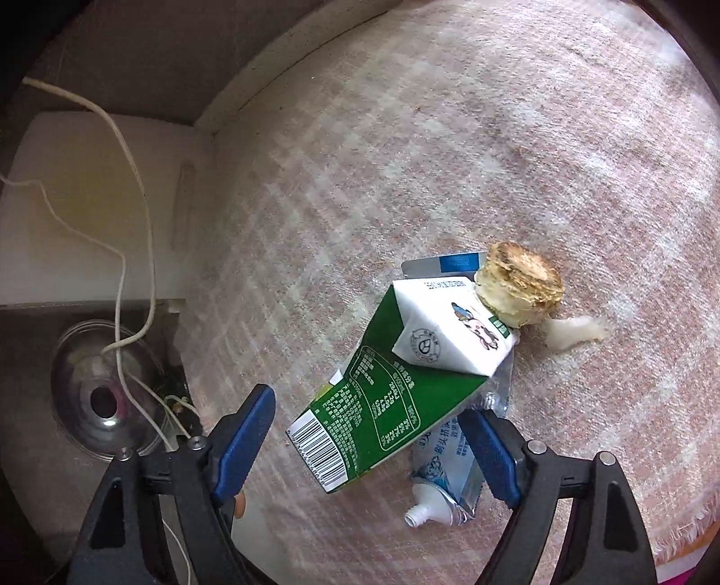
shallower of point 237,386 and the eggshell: Eggshell not found
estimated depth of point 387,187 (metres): 0.162
